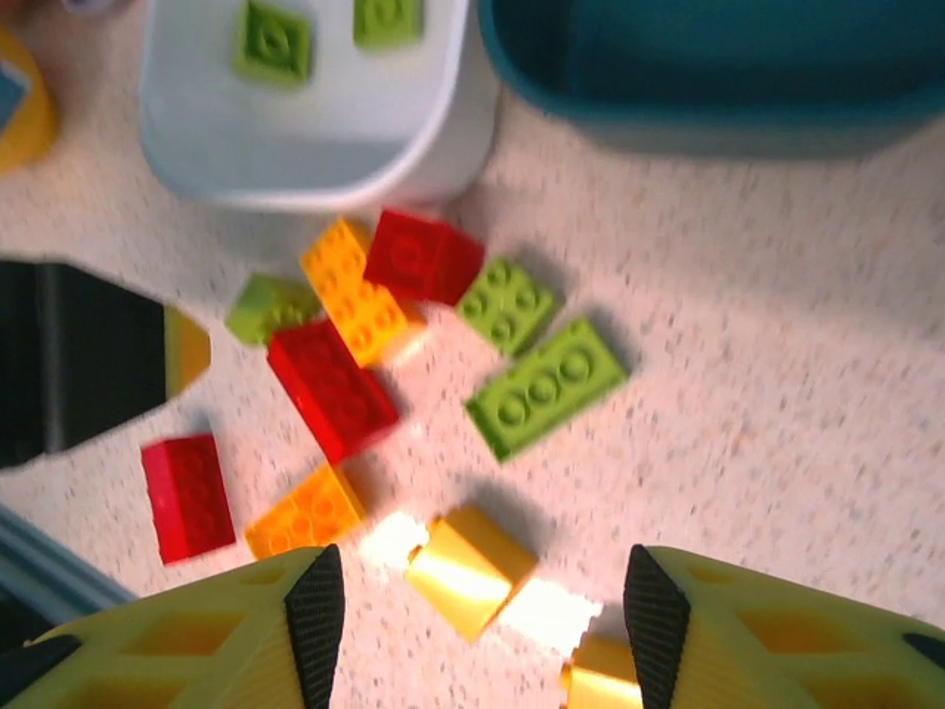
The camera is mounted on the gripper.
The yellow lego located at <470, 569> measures 4 cm across.
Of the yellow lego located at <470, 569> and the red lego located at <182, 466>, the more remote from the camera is the red lego.
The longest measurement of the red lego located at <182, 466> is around 6 cm.
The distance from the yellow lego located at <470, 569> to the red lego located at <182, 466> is 17 cm.
